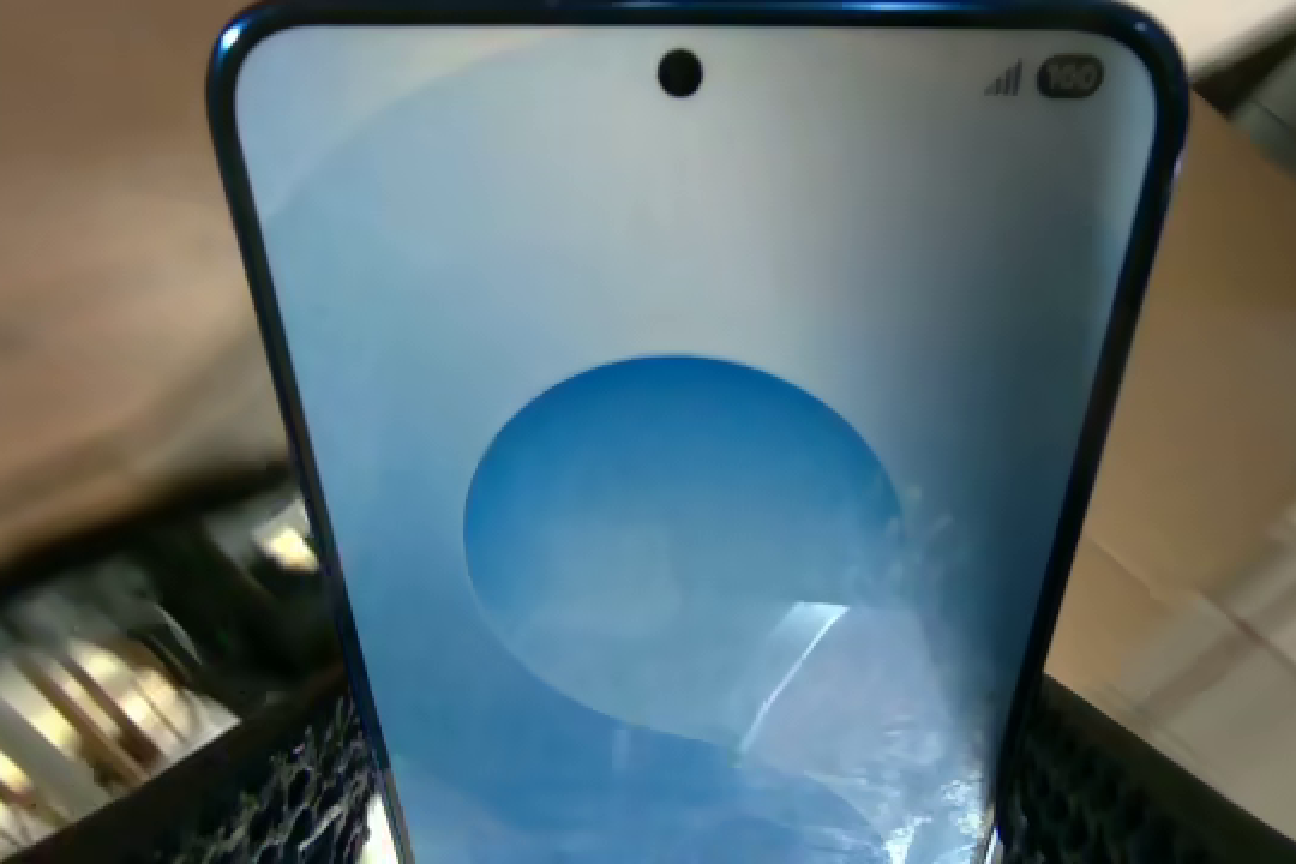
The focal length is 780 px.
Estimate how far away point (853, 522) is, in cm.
7.8
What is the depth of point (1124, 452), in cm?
86.8
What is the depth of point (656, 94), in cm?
6.3
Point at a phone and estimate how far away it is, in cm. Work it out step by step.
Location: (697, 260)
Edge pixels: (292, 431), (1103, 434)
Span in pixels = √((1103 - 292)² + (434 - 431)²) = 811 px
Physical span ≈ 7.8 cm
Depth = focal length × physical span / span in pixels = 780 × 7.8 / 811 = 7.5 cm
